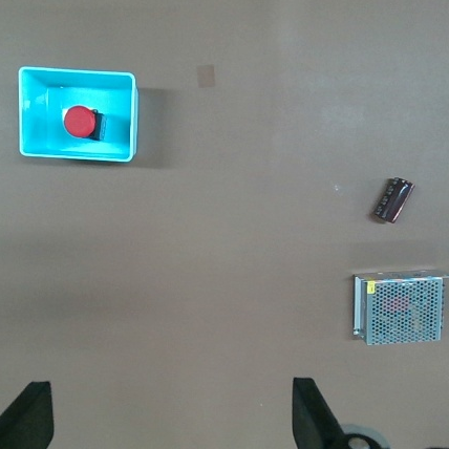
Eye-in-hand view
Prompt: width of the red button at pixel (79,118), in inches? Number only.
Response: 1.4

